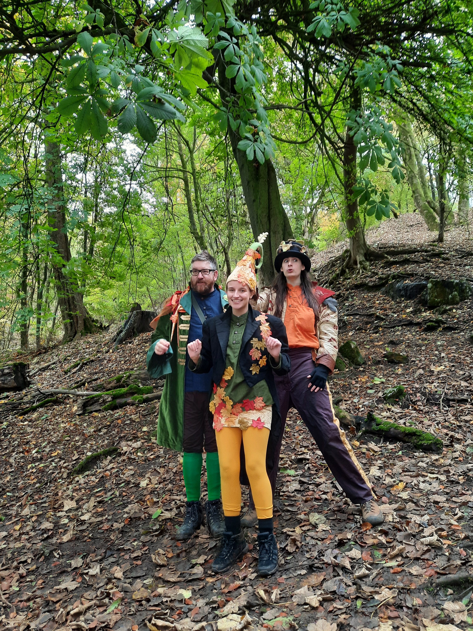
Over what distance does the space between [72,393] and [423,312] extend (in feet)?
21.8

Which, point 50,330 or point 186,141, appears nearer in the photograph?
point 186,141

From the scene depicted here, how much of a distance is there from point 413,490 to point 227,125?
10.8 feet

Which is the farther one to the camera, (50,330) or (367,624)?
(50,330)

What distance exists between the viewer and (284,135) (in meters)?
9.53

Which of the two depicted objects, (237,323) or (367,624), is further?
(237,323)

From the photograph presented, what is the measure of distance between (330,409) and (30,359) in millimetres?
10823

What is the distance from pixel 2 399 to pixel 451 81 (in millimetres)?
9530

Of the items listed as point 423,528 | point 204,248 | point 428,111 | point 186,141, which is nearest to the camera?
point 423,528

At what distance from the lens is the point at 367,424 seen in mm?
4238

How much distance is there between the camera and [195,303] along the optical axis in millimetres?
3258

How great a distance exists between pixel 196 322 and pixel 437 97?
19.3 ft

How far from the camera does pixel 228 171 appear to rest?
649cm

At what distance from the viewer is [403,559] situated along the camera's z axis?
247cm

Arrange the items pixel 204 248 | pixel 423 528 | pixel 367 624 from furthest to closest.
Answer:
pixel 204 248 > pixel 423 528 > pixel 367 624

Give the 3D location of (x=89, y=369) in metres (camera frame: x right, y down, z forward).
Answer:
(-3.27, 1.21, 8.73)

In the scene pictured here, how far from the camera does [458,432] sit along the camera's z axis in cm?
397

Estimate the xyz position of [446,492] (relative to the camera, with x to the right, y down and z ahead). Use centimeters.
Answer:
(166, 140, 310)

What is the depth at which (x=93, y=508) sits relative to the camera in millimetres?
3943

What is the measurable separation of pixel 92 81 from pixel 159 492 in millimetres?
3619

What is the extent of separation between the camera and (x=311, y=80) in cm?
678

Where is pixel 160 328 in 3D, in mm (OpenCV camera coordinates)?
(-658, 117, 3389)

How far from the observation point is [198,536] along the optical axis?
10.3 ft
